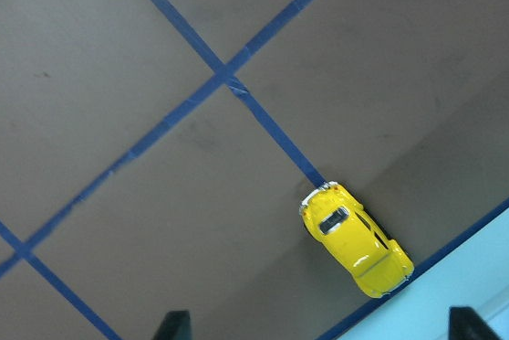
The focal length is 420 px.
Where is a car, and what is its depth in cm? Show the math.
Position in the image: (335, 217)
Edges: (311, 192), (397, 286)
Span in the image = √((397 − 311)² + (286 − 192)²) = 127 px
Actual span ≈ 10.7 cm
Distance from the camera = focal length × actual span / span in the image = 420 × 10.7 / 127 = 35.4 cm
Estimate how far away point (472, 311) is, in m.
0.140
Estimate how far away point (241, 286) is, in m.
0.381
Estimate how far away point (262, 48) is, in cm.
33.4
